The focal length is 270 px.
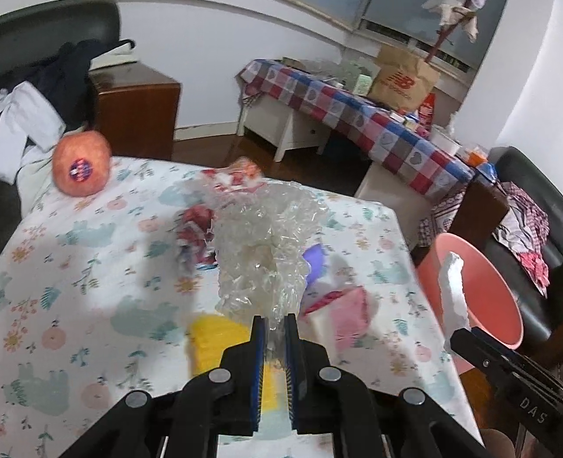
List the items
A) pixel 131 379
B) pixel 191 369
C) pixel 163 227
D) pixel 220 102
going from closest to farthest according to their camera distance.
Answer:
1. pixel 131 379
2. pixel 191 369
3. pixel 163 227
4. pixel 220 102

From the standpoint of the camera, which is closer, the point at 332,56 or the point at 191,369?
the point at 191,369

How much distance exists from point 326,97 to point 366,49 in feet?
3.065

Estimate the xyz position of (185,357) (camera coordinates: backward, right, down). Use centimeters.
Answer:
(-18.0, -7.4, 9.6)

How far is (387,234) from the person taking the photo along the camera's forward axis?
1.269ft

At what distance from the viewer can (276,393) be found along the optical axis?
174mm

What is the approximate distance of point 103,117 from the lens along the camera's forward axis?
0.407 metres

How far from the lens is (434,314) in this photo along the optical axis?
11.41 inches

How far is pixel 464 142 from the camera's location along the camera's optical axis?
126.7 cm

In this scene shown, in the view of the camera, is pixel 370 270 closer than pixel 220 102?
Yes

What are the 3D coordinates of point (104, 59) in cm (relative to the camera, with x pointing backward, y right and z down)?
(-55.2, -51.0, -52.0)

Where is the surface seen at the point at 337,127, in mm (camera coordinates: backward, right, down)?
(-1207, 267, -486)

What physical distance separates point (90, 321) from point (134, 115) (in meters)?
0.440

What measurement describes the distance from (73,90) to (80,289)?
57.3cm

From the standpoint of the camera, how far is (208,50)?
1.162 metres

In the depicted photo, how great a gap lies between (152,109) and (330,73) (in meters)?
1.252

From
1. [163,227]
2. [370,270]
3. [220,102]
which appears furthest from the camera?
[220,102]

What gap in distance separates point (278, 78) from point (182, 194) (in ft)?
4.181

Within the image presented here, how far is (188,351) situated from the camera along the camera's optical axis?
0.184 m

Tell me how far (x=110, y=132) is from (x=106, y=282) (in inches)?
15.26

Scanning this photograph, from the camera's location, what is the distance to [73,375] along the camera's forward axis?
13.2 centimetres

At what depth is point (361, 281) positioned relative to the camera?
0.306m

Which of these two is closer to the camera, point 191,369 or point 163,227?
point 191,369
